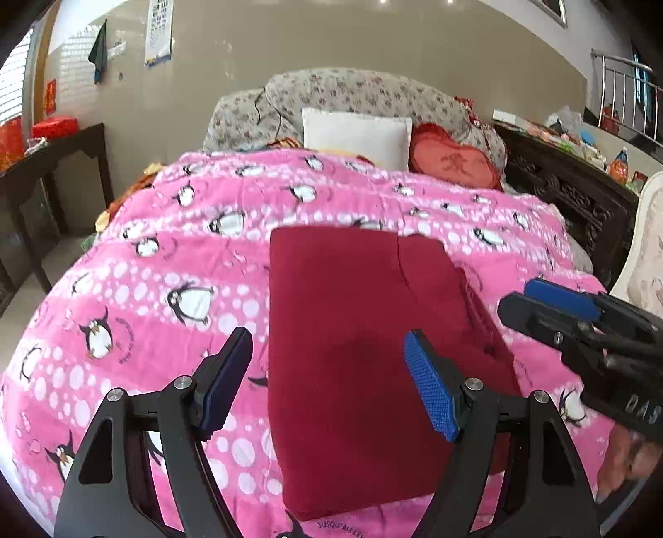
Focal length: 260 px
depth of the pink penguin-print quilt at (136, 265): 0.237 m
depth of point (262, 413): 0.164 m
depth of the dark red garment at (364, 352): 0.154 m
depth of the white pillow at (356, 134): 0.773 m
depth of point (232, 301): 0.241 m
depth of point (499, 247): 0.305 m
